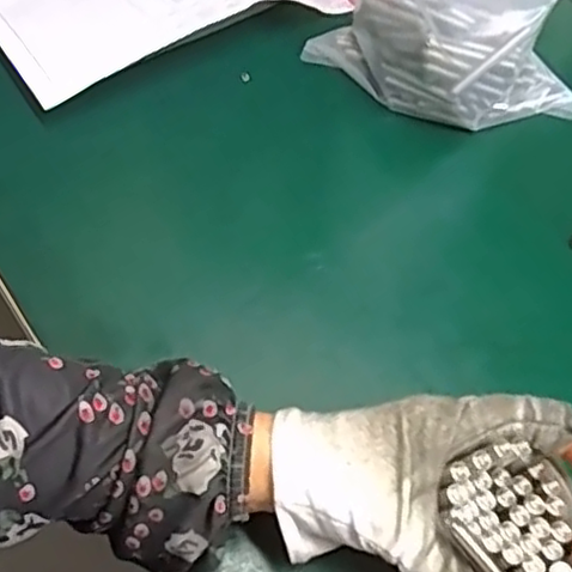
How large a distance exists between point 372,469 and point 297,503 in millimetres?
34

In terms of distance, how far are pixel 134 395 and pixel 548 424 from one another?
0.548 feet

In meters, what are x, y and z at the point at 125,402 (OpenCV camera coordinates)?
(-0.071, 0.050, 0.317)

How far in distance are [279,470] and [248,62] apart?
33.7 cm

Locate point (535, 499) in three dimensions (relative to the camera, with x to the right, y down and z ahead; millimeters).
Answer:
(96, 84, 316)

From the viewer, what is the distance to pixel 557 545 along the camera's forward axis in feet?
1.004

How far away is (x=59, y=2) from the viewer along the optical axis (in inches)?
23.29

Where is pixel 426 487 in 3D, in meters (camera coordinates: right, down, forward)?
(0.053, 0.078, 0.307)

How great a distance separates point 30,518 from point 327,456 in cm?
13.0

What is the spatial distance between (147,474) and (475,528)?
5.12 inches

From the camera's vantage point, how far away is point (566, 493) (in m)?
0.318

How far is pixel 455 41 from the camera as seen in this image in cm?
48.3

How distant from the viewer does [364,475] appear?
1.009ft

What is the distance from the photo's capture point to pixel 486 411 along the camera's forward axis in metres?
0.314

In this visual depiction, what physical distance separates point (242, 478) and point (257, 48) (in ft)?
1.155

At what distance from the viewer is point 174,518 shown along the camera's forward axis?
31.2 centimetres

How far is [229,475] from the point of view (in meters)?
0.314

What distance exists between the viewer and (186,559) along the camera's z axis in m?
0.317
